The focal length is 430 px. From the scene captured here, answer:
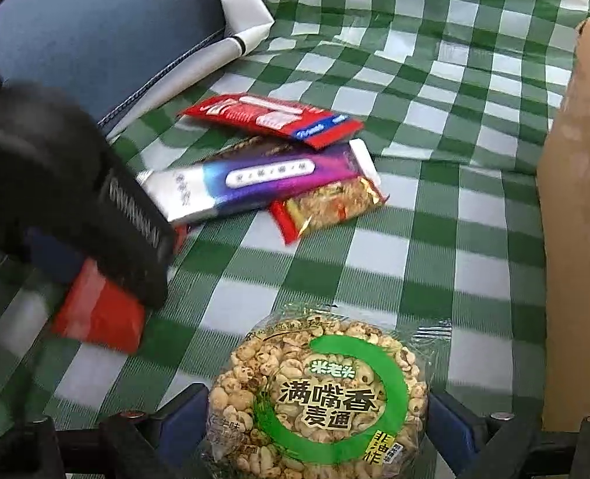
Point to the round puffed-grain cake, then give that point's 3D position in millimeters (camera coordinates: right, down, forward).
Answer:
(315, 413), at (5, 47, 112)

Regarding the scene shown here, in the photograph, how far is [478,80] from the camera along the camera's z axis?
400 millimetres

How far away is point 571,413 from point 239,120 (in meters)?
0.281

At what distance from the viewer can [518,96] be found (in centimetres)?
37.9

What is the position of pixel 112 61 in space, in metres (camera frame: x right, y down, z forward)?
(-0.148, -0.148, 0.313)

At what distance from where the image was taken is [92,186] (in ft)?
0.401

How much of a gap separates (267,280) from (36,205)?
13.9cm

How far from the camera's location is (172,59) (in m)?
0.395

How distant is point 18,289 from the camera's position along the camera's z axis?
20.7 cm

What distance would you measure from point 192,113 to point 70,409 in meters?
0.248

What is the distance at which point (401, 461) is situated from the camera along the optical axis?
105 mm

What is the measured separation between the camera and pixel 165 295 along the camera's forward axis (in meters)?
0.194

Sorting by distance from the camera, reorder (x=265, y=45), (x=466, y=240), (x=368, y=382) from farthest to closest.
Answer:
1. (x=265, y=45)
2. (x=466, y=240)
3. (x=368, y=382)

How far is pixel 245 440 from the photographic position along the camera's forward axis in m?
0.111

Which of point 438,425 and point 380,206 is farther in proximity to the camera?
point 380,206

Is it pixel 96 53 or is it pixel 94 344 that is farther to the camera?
pixel 96 53

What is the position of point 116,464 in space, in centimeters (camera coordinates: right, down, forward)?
(-3.5, 4.2, 7.0)

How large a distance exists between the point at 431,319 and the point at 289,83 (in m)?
0.267
